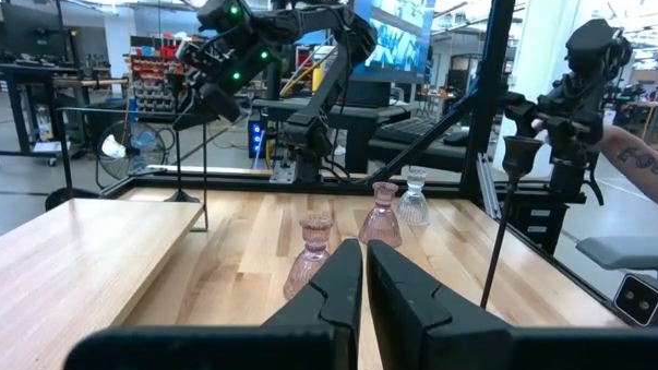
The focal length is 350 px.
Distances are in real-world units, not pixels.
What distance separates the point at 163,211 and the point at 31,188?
2.673 m

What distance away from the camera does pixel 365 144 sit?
111.1 centimetres

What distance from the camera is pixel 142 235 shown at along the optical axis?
0.430 meters

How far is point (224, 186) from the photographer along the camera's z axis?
2.497 feet

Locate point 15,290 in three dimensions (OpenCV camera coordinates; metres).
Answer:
(-0.285, 0.097, 0.320)

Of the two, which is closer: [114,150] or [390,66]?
[390,66]

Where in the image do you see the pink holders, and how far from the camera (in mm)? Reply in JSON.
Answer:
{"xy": [310, 249], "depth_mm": 394}

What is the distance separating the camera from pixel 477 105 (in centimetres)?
78.4

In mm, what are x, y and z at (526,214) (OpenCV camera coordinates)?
(509, 76, 900)

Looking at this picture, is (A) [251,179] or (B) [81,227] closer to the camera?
(B) [81,227]

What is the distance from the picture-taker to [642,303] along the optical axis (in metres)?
0.429

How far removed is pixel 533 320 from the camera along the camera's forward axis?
413 mm

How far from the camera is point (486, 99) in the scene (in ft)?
2.553

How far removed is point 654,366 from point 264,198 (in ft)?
2.279

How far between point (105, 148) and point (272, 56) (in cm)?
292.3

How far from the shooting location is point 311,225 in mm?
392

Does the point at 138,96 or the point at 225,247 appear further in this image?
the point at 138,96

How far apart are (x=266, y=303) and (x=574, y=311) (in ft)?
1.260
